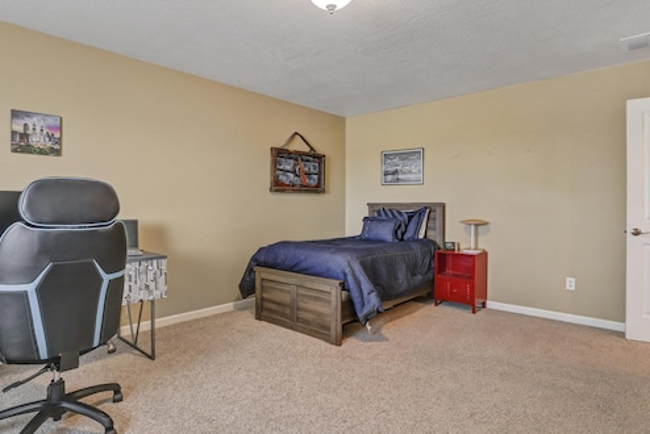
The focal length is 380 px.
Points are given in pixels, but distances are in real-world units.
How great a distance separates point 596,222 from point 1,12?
5088mm

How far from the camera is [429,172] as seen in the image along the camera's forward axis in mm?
4836

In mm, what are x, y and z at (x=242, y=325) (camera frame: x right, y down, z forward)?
(-788, 1040, 3616)

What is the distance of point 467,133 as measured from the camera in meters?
4.51

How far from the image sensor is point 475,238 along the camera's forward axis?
4.44m

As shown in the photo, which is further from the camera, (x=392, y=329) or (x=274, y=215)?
(x=274, y=215)

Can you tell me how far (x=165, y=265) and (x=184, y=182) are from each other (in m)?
1.15

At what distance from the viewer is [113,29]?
283cm

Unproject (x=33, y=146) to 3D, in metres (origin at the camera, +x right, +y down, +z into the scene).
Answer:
(-2.19, -0.52, 2.85)

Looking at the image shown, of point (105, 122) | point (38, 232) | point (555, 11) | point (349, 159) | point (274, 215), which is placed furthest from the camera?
point (349, 159)

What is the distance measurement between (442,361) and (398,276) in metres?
1.05

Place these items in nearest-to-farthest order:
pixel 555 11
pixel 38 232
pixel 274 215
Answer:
1. pixel 38 232
2. pixel 555 11
3. pixel 274 215

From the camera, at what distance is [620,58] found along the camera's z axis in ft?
11.3

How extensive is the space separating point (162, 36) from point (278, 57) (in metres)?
0.93

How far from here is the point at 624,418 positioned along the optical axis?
203 centimetres

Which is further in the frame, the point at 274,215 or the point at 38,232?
the point at 274,215

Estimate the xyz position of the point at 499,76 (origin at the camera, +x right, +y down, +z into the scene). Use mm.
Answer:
(1722, -1382, 3900)

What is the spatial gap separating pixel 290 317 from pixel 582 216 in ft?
9.72

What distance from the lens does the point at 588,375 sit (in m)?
2.57

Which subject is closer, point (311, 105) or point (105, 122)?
point (105, 122)

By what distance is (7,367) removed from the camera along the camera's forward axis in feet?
8.61

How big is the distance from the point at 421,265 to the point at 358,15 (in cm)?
255

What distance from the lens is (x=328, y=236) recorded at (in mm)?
5383
